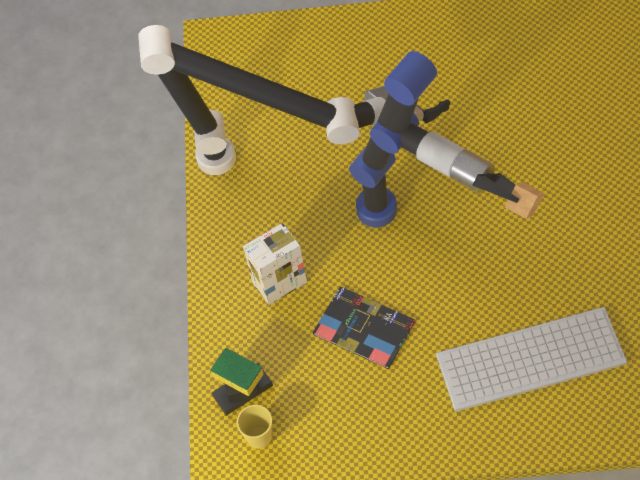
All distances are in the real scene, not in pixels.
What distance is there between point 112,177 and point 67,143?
7.20 inches

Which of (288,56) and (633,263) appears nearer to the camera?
(633,263)

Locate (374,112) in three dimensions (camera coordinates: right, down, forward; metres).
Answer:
(0.112, -0.263, 3.040)

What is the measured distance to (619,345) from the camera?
2954 mm

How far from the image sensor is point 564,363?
2941 mm

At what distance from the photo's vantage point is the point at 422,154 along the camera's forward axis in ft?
9.11

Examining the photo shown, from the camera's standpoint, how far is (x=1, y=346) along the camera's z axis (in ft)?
12.67

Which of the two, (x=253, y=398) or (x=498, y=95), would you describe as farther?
(x=498, y=95)

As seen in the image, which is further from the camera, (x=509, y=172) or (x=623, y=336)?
(x=509, y=172)

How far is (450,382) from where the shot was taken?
2944mm

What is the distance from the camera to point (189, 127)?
3.32 meters

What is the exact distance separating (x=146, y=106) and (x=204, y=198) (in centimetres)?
105.2

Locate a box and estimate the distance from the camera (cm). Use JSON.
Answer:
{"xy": [275, 263], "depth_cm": 295.9}

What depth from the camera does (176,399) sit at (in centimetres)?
374.5

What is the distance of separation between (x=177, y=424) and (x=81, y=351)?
33.9cm

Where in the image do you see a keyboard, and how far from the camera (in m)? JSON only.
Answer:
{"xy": [530, 359], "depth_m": 2.951}

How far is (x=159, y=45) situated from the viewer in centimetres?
287.6

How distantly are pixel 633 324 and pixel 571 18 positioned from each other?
31.02 inches

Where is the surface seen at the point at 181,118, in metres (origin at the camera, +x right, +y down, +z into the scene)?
(-0.393, -0.344, 4.175)
